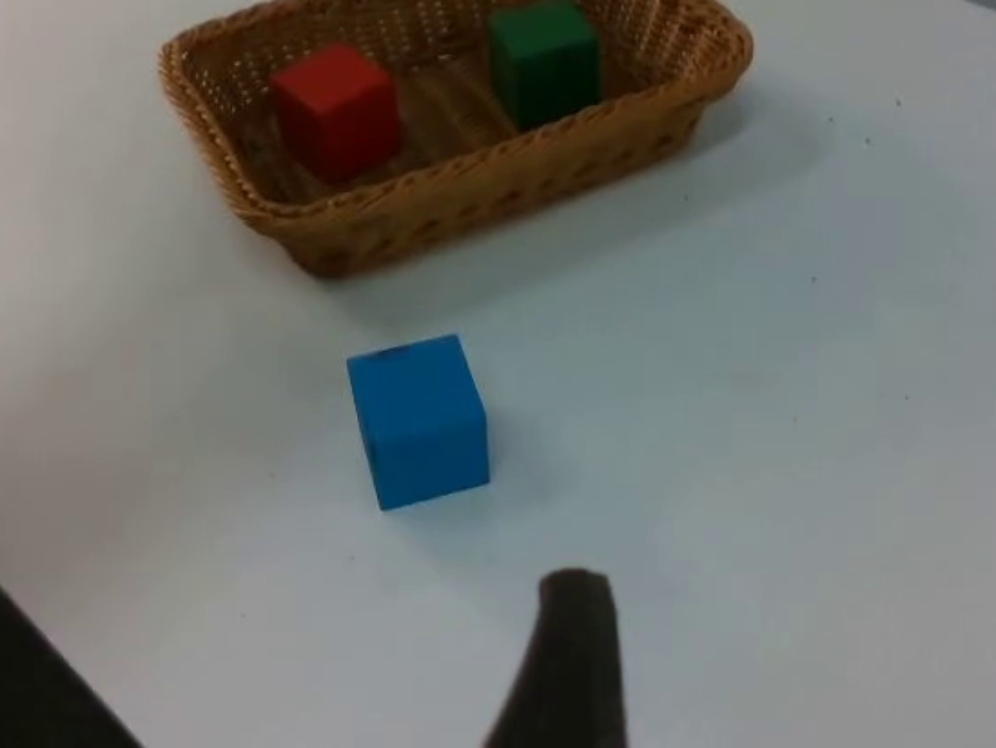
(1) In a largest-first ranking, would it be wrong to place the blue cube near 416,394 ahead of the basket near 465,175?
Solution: Yes.
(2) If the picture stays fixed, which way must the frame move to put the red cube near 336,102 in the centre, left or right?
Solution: Left.
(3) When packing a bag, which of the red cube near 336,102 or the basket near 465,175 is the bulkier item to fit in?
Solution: The basket.
